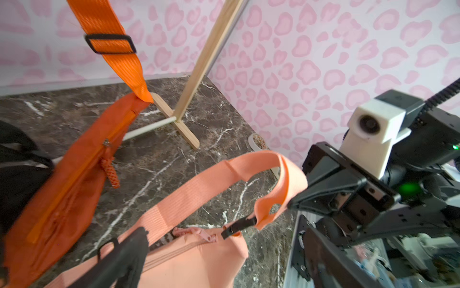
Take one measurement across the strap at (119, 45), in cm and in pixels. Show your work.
True span ≈ 3.8 cm
Edge pixels: (102, 55), (130, 39)
Apparent span = √((130 - 102)² + (55 - 39)²) = 32 px
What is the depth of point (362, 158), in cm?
19.2
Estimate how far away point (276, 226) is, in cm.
52.8
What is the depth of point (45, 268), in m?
0.213
